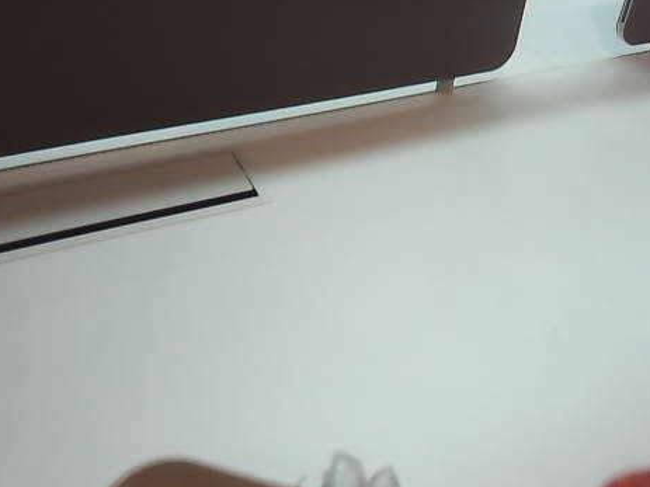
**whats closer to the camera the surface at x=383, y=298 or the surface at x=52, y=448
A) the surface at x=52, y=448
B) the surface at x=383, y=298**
A

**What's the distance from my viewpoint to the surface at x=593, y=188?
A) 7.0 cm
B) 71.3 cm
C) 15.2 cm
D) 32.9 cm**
B

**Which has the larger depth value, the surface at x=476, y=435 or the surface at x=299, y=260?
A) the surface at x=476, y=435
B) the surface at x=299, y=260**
B

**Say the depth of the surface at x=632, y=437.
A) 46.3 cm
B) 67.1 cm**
A

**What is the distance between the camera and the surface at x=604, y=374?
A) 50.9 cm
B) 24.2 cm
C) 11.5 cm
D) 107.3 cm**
A

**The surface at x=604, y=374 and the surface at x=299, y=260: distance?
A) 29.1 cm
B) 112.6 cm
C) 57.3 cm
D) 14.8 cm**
A

